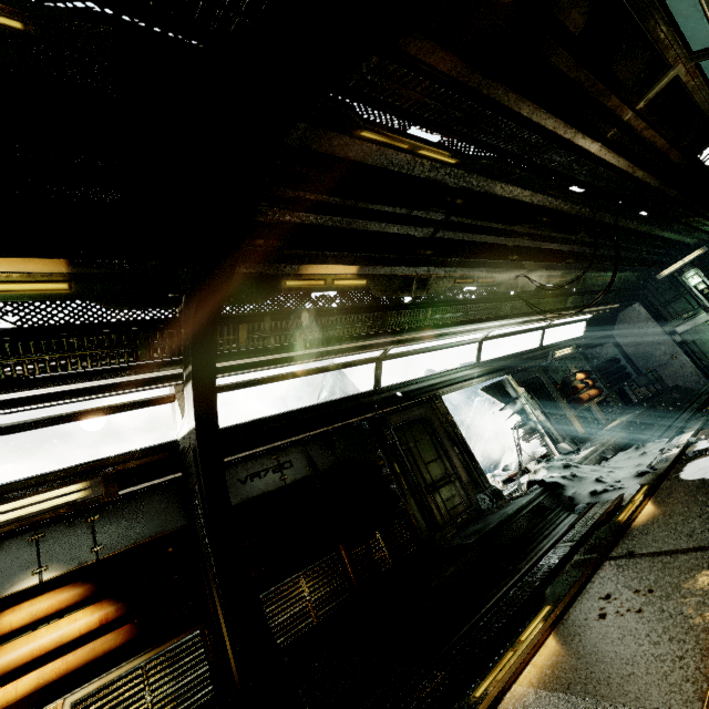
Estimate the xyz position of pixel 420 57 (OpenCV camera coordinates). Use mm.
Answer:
(412, -1858, 2215)

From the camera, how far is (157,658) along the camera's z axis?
425 cm

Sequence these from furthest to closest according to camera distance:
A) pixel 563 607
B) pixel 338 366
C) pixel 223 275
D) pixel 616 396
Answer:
pixel 616 396, pixel 338 366, pixel 563 607, pixel 223 275

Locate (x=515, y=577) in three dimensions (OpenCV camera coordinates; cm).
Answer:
(227, 314, 499)

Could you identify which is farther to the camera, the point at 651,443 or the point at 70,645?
the point at 651,443

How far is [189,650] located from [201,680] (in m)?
0.39

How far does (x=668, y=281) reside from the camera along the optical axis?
14.3 metres

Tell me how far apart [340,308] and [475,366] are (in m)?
5.48

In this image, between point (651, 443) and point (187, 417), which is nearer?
point (187, 417)

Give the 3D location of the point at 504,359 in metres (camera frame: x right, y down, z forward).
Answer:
(4.39, 0.15, 10.38)

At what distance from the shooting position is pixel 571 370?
41.9 feet

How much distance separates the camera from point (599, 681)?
8.57 ft

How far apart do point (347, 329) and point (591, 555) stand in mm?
4431

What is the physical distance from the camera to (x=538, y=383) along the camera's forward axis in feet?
36.8

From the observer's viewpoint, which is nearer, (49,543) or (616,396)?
(49,543)

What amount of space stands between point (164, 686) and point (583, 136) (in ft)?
24.7

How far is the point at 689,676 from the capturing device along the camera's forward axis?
2324 mm

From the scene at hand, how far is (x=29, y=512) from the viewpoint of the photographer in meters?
4.10

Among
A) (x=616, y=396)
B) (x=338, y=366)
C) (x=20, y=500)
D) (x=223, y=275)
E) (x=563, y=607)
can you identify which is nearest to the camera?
(x=223, y=275)

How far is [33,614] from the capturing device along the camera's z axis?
392 cm

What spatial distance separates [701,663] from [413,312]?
16.8ft

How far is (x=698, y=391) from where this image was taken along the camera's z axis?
13320mm

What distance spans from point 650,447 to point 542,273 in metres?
4.83
